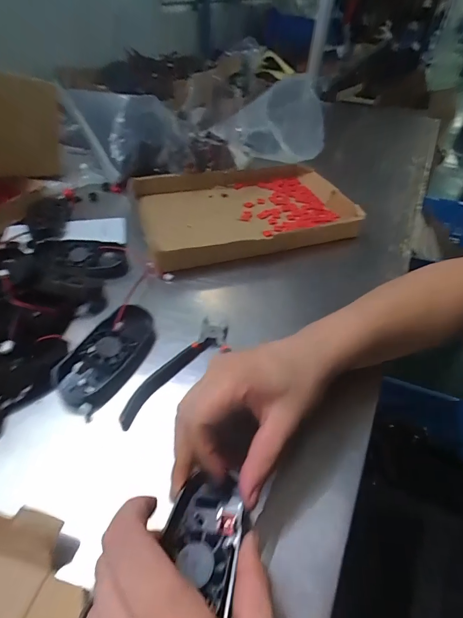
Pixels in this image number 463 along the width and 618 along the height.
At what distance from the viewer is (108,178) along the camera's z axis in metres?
0.628

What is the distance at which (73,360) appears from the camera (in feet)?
1.080

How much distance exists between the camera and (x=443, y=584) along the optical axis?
48.2cm

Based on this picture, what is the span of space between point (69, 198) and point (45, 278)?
27.0cm

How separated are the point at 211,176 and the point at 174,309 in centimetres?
31.3

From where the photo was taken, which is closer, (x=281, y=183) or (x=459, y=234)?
(x=281, y=183)

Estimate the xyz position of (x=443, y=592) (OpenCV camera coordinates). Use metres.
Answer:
(0.286, 0.382, 0.477)

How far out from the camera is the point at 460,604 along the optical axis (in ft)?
1.527

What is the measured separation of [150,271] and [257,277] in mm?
139

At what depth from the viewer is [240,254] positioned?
0.475 m

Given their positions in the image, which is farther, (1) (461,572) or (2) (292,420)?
(1) (461,572)

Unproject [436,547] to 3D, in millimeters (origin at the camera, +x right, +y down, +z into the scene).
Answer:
(291, 339, 503)

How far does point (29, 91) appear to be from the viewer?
608mm

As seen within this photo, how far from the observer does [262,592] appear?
0.185m

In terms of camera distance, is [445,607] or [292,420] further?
[445,607]

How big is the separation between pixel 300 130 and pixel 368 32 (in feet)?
5.662

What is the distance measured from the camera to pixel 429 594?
479mm

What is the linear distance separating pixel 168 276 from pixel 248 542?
12.21 inches

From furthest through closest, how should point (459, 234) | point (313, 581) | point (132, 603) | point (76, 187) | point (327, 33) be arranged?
point (459, 234)
point (327, 33)
point (76, 187)
point (313, 581)
point (132, 603)

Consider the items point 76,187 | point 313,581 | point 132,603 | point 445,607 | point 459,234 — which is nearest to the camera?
point 132,603

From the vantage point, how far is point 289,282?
1.593 feet

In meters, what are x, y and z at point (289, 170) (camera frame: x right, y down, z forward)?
(0.108, -0.256, 0.653)

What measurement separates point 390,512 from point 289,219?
0.470m
